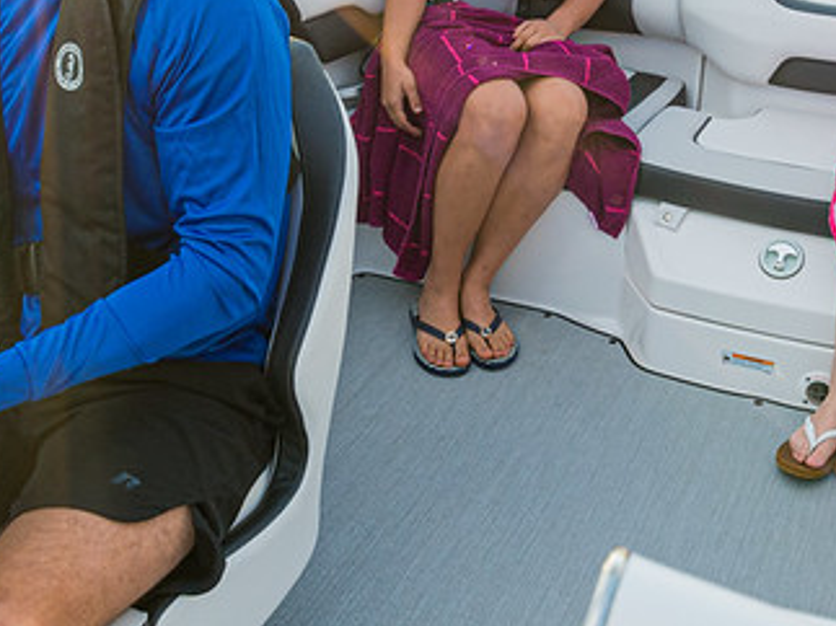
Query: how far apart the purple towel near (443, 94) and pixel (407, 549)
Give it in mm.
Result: About 814 mm.
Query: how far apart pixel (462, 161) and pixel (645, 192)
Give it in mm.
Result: About 344 mm.
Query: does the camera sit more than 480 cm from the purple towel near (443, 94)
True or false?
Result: False.
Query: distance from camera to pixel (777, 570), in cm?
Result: 186.9 cm from the camera.
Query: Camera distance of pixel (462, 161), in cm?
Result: 231.7 cm, roughly.
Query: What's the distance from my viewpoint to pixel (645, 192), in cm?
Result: Around 239.2 cm.
